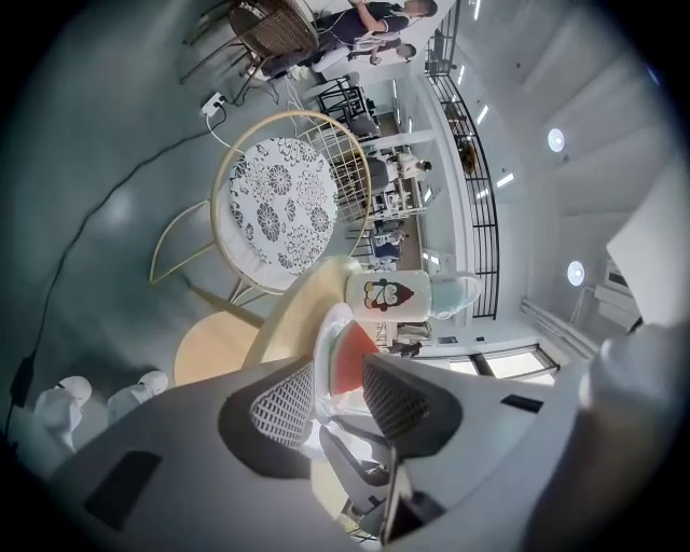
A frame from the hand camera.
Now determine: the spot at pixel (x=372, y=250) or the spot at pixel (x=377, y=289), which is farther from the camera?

Looks like the spot at pixel (x=372, y=250).

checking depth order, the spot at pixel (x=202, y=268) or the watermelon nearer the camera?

That would be the watermelon.

